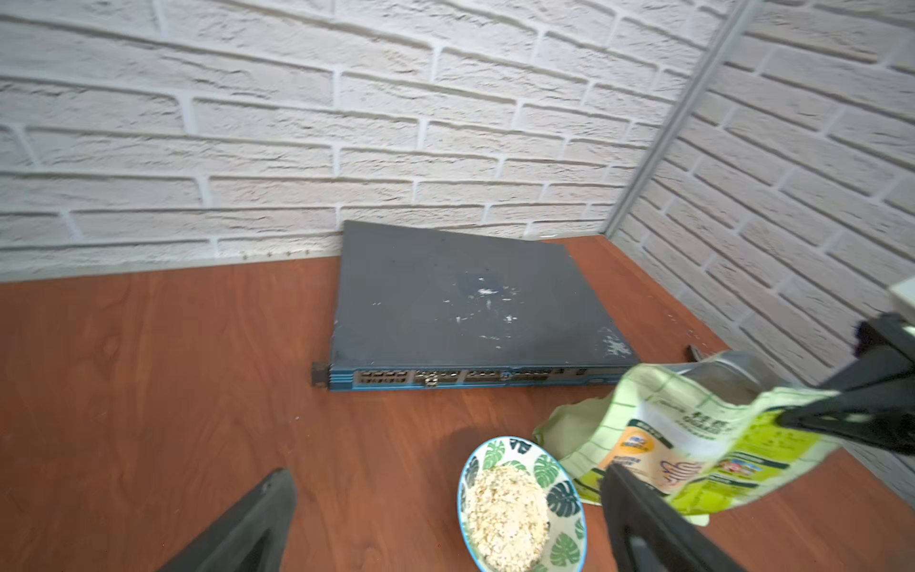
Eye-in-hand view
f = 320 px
How much should the hand move in the plane at right angles to the fingers to point right at the breakfast bowl at <556, 478> (centimeters)? Roughly is fine. Answer: Right 11 cm, down 21 cm
Must the jaws be moved left so they line up with the light green pouch at <693, 440>? Answer: No
What depth does the camera see the light green pouch at <693, 440> at (centimeters)? Roughly is fine. Answer: About 25 cm
How far is the breakfast bowl at <556, 478> in front of your fingers, counting only the direction they point (centimeters)? Roughly is fine. Answer: About 15 cm
